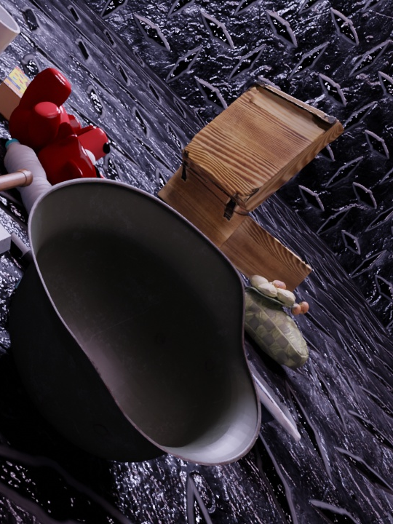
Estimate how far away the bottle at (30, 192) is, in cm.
87.2
